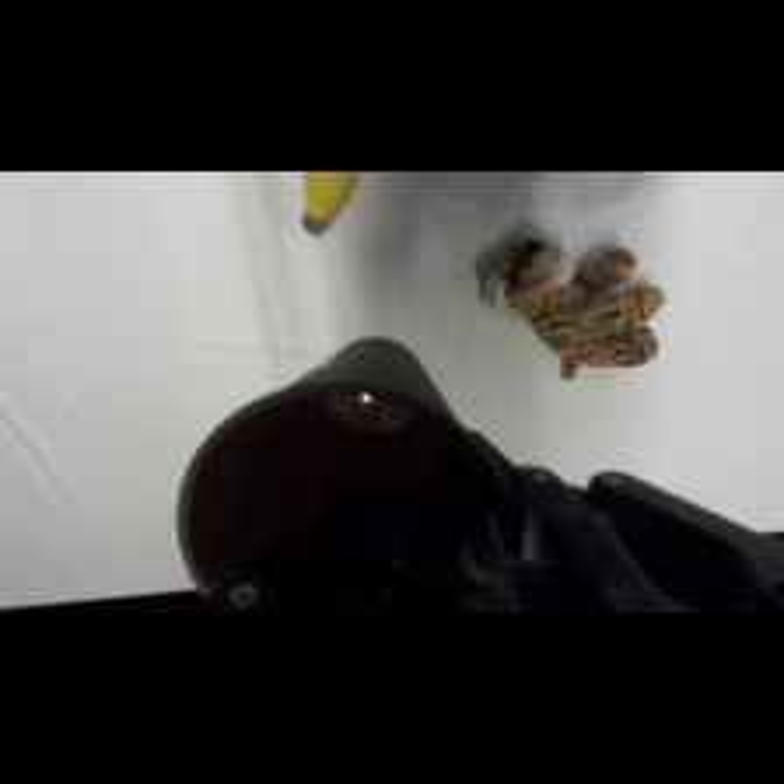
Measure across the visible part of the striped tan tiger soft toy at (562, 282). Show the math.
Physical span ≈ 13.1 cm
Opposite edges: (518, 240), (645, 361)
Span in pixels = √((645 - 518)² + (361 - 240)²) = 175 px
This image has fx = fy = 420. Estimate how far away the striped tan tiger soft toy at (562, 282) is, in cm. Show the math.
Depth = focal length · physical span / span in pixels = 420 · 13.1 / 175 = 31.4 cm
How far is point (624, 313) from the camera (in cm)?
29.7
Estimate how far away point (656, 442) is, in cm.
42.4
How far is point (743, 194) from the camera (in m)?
0.338
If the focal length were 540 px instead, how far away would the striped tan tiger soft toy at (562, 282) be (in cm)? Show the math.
Depth = focal length · physical span / span in pixels = 540 · 13.1 / 175 = 40.4 cm
